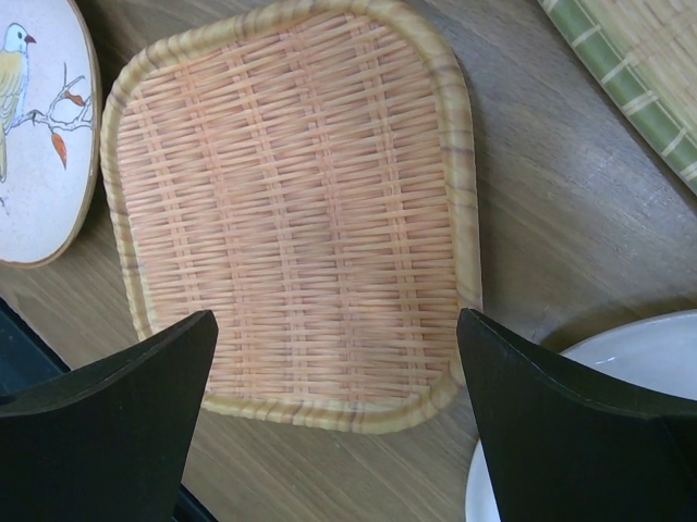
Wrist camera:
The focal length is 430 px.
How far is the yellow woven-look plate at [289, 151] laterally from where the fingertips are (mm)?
23 mm left.
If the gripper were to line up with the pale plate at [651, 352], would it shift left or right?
Right.
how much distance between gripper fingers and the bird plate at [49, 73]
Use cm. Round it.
Approximately 24 cm.
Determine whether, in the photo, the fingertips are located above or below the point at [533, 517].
Above.
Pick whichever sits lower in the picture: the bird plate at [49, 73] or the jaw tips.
The jaw tips.
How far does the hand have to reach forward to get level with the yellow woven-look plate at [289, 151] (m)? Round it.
Approximately 0.09 m.
